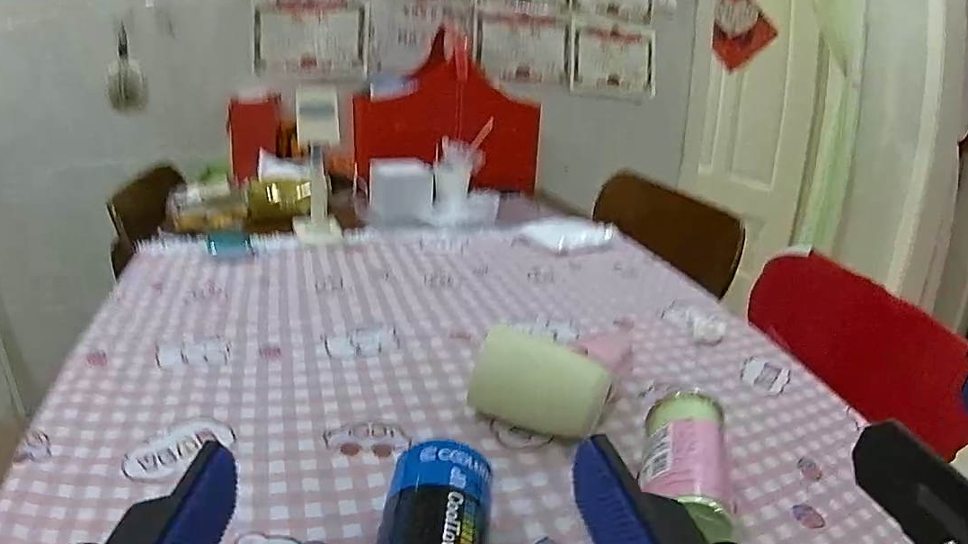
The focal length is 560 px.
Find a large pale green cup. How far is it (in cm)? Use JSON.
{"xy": [537, 394], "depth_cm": 41.6}
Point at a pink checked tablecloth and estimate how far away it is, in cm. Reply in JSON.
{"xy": [262, 385], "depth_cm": 49.6}
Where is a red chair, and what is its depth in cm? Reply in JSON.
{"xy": [865, 358], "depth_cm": 59.0}
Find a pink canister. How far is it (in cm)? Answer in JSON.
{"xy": [680, 466], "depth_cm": 31.0}
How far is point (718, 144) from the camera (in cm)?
213.0
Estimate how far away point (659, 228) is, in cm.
101.3
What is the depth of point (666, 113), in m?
1.449
